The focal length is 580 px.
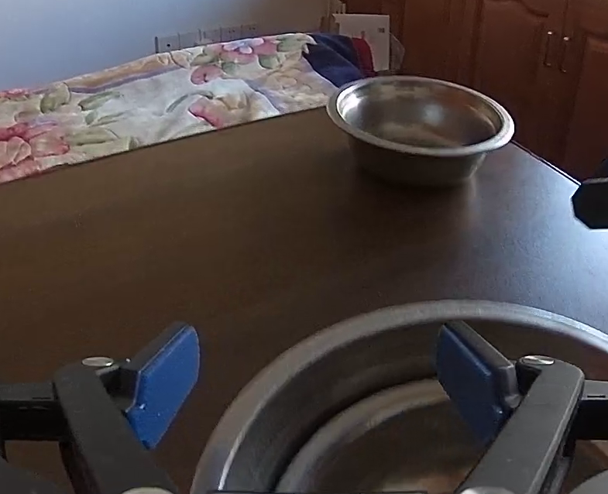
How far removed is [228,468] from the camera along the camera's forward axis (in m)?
0.159

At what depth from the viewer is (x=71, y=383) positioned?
93 millimetres

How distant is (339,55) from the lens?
1.275m

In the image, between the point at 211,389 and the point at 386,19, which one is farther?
the point at 386,19

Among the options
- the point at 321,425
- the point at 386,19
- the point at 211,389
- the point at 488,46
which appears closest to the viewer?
the point at 321,425

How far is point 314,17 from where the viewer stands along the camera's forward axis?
6.900ft

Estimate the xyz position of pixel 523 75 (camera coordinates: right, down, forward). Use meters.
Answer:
(0.571, -0.440, 1.379)

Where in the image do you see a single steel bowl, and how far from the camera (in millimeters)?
(420,128), 418 millimeters

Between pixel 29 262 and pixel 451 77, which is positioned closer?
pixel 29 262

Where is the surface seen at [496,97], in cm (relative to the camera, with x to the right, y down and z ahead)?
(52.9, -40.8, 149.5)

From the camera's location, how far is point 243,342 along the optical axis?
0.261 meters

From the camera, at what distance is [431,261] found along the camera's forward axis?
12.22 inches

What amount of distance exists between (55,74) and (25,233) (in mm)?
1708

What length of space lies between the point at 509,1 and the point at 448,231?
1270mm

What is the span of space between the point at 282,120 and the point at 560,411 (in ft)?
1.265

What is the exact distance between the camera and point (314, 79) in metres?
1.185

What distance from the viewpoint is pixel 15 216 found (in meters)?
0.335

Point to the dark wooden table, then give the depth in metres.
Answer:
(84, 244), 0.316 metres

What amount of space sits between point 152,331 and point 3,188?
0.185 m
